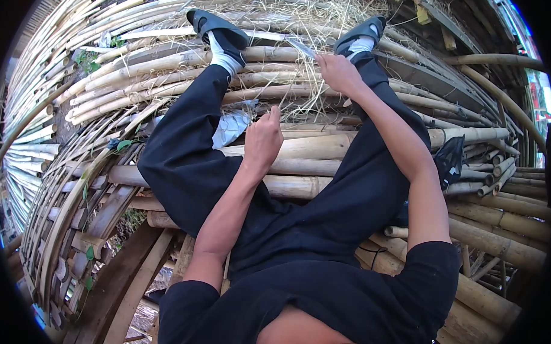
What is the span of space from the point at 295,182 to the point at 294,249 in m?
0.162

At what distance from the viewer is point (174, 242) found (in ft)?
2.841

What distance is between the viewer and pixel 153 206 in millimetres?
513

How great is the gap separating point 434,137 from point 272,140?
60.4 cm

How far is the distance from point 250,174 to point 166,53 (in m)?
0.681

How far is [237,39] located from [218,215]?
0.548 meters

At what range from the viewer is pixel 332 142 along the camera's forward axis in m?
0.485

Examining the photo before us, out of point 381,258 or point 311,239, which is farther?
point 381,258

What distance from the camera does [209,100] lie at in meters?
0.414

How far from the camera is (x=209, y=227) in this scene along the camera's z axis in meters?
0.340

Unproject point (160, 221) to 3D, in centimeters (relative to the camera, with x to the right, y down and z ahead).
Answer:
(-38.1, 16.8, 51.2)

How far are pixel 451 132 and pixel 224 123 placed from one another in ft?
2.953

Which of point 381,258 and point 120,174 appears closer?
point 120,174

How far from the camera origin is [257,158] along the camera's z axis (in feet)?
1.134

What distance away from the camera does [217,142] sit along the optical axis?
1.928 ft

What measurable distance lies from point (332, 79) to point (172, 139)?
36.0 centimetres

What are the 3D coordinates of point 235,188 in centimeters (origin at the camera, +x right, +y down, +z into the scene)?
(-7.8, 3.2, 35.4)

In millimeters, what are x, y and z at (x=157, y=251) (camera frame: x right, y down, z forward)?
(-399, 274, 495)

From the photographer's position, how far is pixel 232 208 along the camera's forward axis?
0.342 metres

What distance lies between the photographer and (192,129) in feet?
1.208
